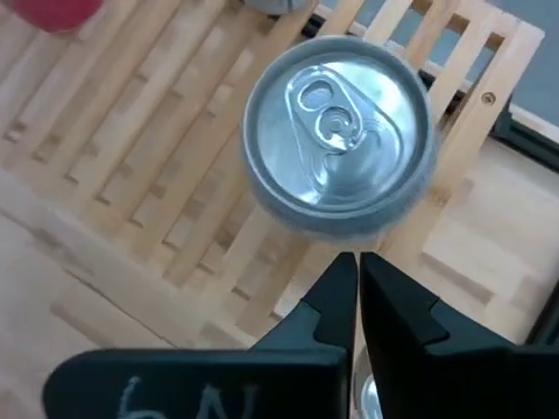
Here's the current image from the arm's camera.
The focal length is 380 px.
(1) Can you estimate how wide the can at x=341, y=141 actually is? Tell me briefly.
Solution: 5.6 centimeters wide.
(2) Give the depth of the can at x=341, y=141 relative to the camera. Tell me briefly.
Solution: I'd say 10.8 centimeters.
